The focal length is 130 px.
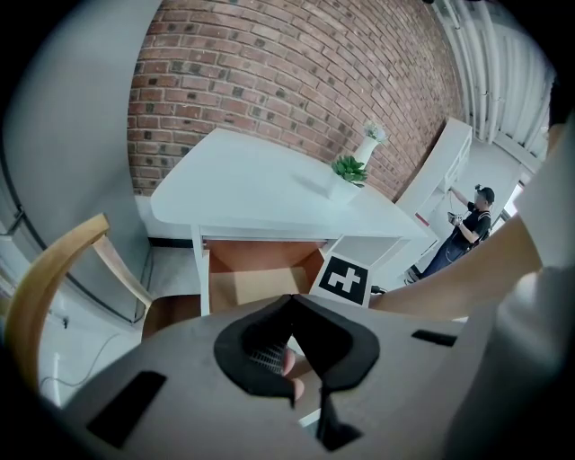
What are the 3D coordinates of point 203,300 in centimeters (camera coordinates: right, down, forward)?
(-13.0, 10.9, 17.3)

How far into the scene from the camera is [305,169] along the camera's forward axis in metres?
0.38

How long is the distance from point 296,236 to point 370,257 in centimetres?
67.4

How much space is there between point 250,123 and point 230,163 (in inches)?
19.21

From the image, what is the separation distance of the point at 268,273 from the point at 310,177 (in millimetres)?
281

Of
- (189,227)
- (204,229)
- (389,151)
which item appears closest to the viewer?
(204,229)

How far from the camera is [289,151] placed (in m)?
0.56

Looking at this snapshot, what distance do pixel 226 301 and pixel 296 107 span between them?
0.80 metres

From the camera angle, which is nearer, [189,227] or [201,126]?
[201,126]

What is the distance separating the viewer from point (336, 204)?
0.25 meters

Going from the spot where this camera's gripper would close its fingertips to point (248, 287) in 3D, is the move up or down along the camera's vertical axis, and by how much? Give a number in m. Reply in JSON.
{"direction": "down", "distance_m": 0.094}

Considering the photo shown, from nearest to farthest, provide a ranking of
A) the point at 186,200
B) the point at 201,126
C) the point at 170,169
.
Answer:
1. the point at 186,200
2. the point at 201,126
3. the point at 170,169

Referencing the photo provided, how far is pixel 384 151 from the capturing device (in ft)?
2.78

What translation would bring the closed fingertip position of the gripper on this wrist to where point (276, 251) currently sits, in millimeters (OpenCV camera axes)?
(-38, -1, 207)

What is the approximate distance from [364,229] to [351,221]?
1.24 inches

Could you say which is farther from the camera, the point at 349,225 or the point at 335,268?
the point at 349,225

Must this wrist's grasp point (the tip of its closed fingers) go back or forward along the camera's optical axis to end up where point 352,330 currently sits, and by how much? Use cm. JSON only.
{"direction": "back", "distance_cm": 5.5}

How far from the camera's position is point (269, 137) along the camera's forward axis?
1.904 ft

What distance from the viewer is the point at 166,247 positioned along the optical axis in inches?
28.63

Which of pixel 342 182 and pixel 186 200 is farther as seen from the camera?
pixel 342 182

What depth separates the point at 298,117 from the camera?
0.55 m

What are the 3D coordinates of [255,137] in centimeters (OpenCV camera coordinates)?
(-15.2, -41.5, 54.2)

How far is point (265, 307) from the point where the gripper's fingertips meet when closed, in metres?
0.03

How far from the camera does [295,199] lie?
0.19 metres

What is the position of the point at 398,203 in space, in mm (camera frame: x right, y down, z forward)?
(1244, -289, 1288)

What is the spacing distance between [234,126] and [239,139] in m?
0.21

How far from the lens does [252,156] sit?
273 mm
